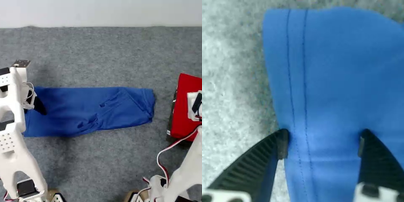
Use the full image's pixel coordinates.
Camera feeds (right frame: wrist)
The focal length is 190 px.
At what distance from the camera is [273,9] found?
8.4cm

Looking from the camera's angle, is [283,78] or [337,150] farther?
[337,150]

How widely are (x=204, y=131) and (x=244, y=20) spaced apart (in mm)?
67

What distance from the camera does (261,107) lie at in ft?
0.346

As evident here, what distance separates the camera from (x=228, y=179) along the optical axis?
0.276 ft

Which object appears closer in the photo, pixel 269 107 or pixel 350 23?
pixel 350 23

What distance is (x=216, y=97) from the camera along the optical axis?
0.329 ft

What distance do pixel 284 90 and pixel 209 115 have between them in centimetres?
4.6

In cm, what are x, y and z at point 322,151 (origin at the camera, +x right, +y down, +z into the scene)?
(1.2, 3.1, 11.7)

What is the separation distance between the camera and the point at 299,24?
0.084 metres

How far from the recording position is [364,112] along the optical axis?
0.106 metres

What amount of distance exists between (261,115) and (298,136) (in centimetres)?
2.5

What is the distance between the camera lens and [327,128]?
11.0 cm

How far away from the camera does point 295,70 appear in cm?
9.2

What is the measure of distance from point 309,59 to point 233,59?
0.121 feet

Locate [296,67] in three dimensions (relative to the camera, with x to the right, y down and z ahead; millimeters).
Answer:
(-3, -16, 92)
